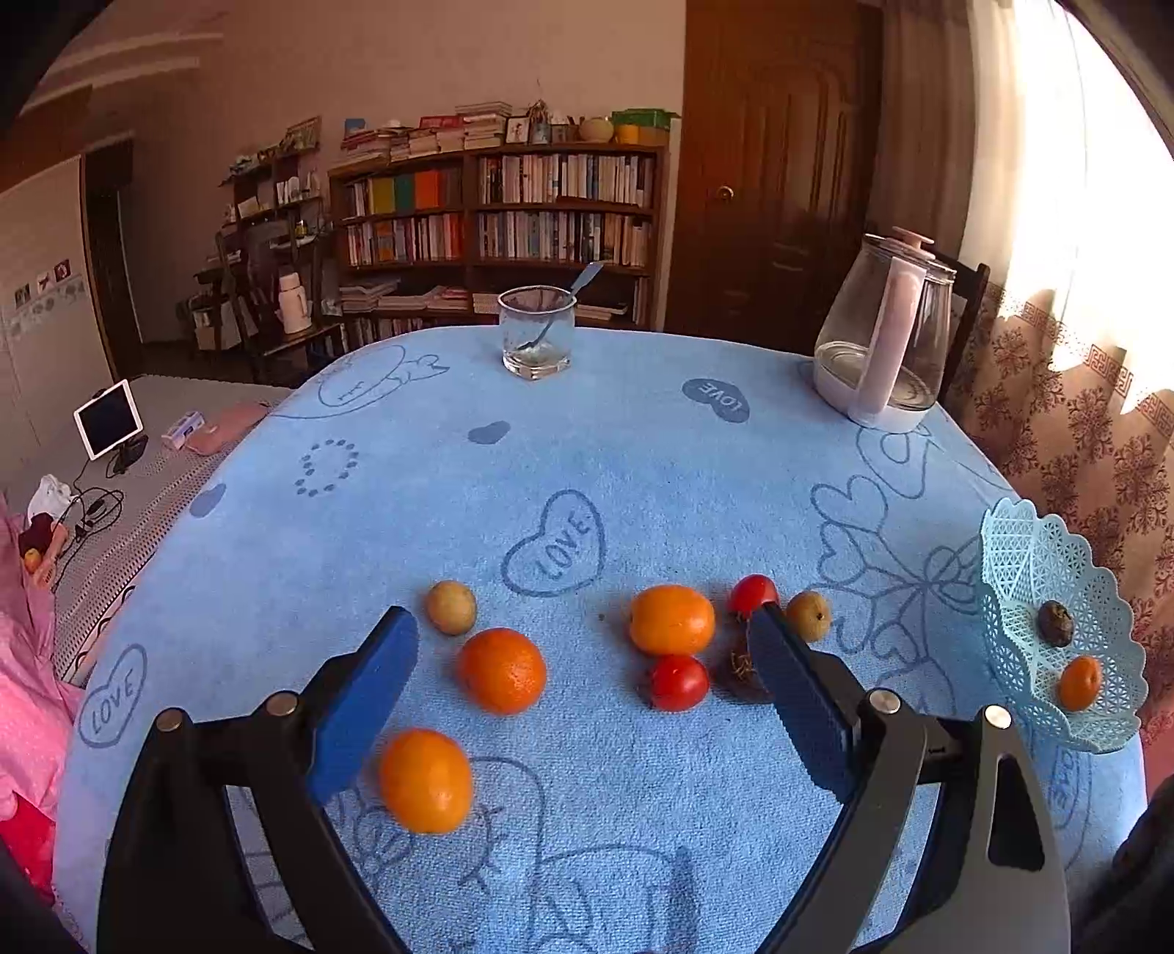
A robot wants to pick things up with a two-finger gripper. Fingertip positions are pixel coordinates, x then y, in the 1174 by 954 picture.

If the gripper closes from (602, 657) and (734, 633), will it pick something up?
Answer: Yes

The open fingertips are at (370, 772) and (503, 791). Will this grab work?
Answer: Yes

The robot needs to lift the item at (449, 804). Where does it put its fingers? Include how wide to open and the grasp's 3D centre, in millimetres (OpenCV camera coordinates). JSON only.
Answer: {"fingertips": [[387, 842], [476, 732]], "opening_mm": 66, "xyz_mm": [-62, 125, 147]}

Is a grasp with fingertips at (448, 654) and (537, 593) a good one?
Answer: No

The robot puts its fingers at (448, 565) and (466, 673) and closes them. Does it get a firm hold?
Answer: No

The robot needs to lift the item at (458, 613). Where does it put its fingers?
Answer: [[412, 628], [495, 602]]

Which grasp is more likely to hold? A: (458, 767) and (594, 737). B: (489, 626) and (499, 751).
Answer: B

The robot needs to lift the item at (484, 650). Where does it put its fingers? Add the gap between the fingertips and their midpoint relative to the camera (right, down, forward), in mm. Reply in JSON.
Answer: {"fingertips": [[443, 697], [568, 669]], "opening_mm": 59, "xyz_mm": [-35, 90, 188]}

